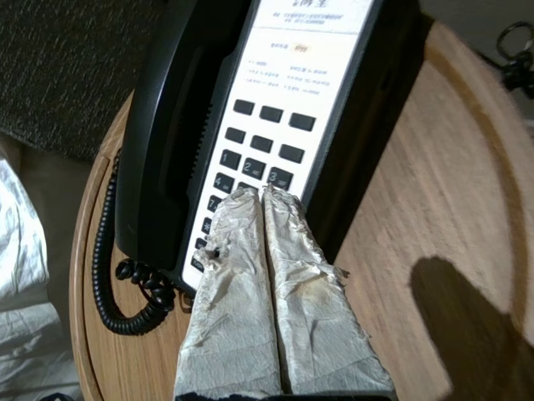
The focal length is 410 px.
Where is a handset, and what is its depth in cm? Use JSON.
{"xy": [194, 42], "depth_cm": 24.0}
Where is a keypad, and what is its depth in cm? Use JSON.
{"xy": [230, 159], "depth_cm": 24.9}
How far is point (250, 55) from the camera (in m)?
0.240
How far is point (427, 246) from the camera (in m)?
0.211
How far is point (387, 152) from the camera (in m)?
0.230
